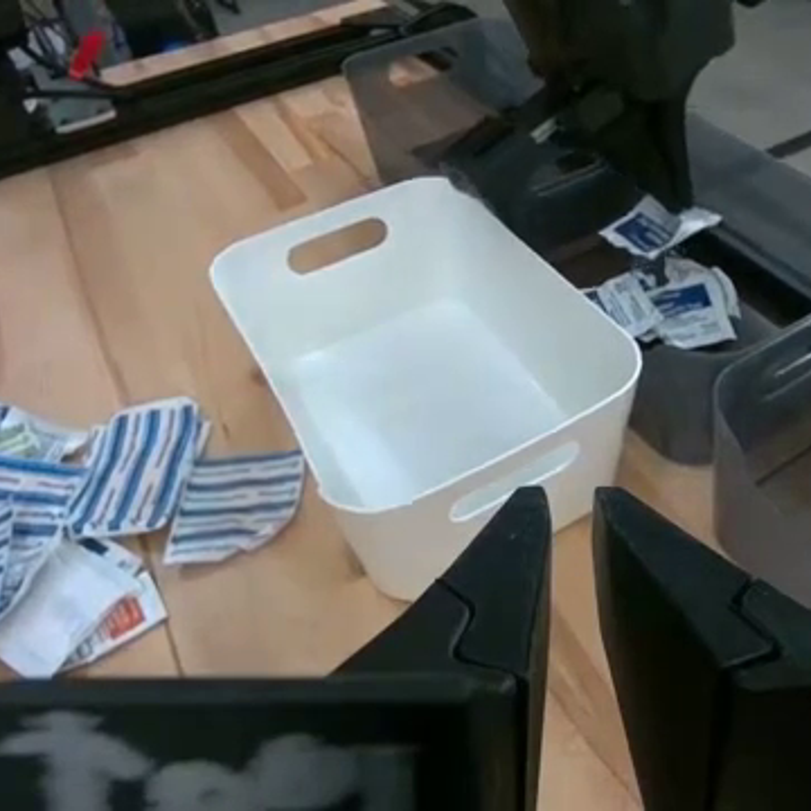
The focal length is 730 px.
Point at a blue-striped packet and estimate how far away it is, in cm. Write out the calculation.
Pixel: (242, 487)
Endpoints: (176, 514), (297, 502)
Size in pixels = sqrt((297 - 176)**2 + (514 - 502)**2) = 122 px
Actual size ~ 5.8 cm
Depth = focal length * actual size / size in pixels = 730 * 5.8 / 122 = 34.7 cm
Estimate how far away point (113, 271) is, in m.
0.501
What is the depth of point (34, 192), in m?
0.587
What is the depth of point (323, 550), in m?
0.334
